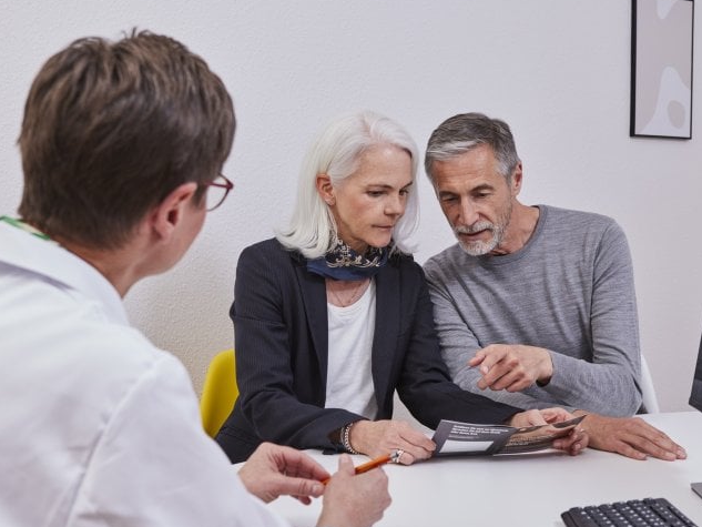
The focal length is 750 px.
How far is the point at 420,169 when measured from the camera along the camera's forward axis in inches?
102

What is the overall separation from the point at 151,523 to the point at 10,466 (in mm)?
138

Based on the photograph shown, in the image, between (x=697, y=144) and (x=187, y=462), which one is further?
(x=697, y=144)

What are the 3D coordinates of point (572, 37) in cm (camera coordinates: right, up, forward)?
(84, 85, 283)

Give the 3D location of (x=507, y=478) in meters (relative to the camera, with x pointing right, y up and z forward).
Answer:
(0.28, -0.39, 1.34)

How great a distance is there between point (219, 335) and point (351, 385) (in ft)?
1.96

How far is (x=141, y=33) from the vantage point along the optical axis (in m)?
0.91

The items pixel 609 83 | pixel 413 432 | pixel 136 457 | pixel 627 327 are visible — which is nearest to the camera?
pixel 136 457

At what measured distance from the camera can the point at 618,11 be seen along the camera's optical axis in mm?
2906

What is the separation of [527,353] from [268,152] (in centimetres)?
108

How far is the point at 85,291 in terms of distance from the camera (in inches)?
30.6

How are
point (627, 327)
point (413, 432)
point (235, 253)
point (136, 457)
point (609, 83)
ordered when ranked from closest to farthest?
point (136, 457), point (413, 432), point (627, 327), point (235, 253), point (609, 83)

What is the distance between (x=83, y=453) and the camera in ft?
2.24

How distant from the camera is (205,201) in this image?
916 millimetres

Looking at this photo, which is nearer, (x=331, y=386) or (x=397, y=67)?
(x=331, y=386)

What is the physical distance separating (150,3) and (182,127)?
149 centimetres

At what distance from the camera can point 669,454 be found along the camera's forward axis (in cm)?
143

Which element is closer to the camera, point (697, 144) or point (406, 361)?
point (406, 361)

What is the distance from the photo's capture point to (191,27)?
86.6 inches

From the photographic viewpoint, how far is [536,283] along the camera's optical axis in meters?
2.05

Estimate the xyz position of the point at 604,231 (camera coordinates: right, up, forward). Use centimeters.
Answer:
(69, 9, 203)

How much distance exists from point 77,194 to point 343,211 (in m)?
1.16

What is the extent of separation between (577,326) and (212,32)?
1339 millimetres
